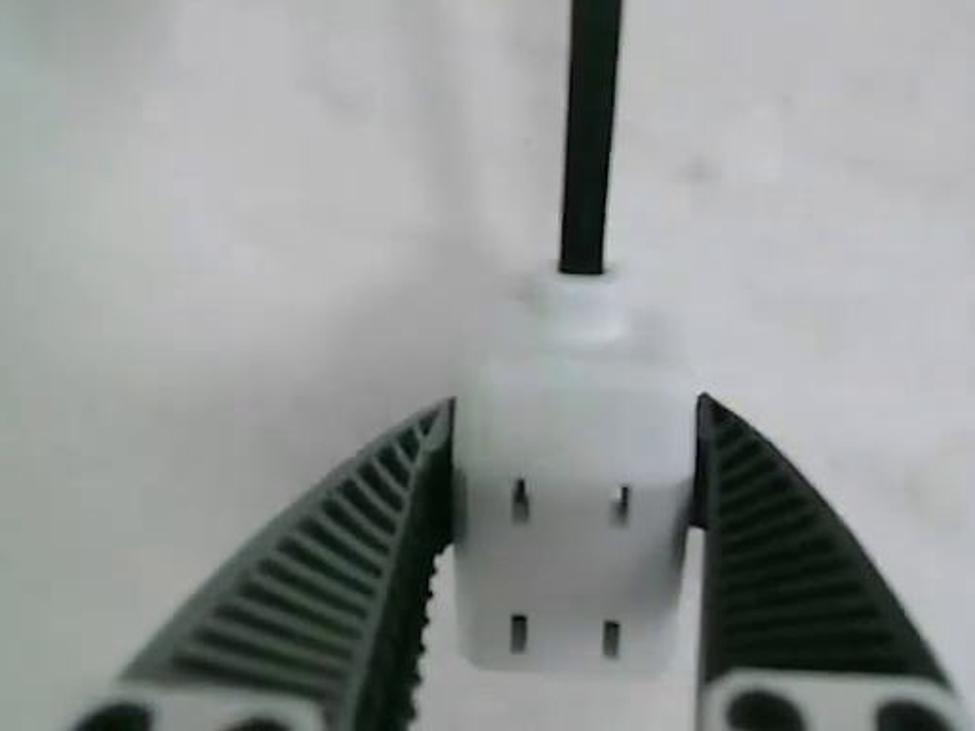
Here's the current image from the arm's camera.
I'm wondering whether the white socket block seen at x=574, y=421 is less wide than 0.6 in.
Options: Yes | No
No
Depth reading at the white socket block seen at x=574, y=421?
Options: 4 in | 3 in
4 in
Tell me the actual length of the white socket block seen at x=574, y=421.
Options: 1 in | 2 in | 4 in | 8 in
2 in
